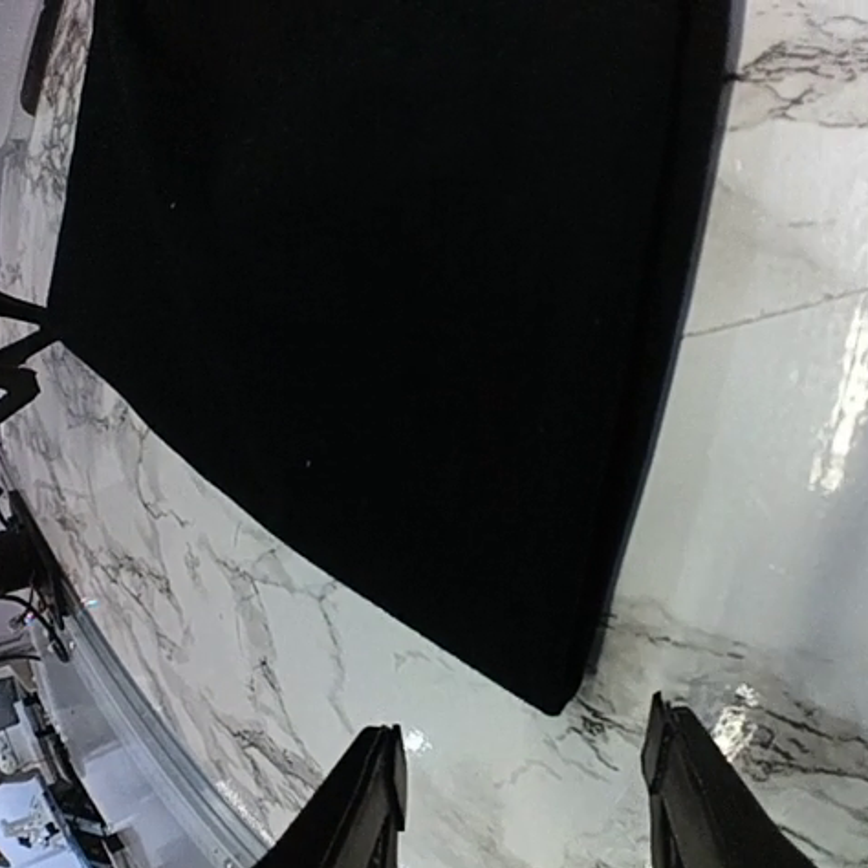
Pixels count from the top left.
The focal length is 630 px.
Is the black cloth seen at (378,242) inside 6 centimeters of the manipulator's finger tips?
Options: No | Yes
No
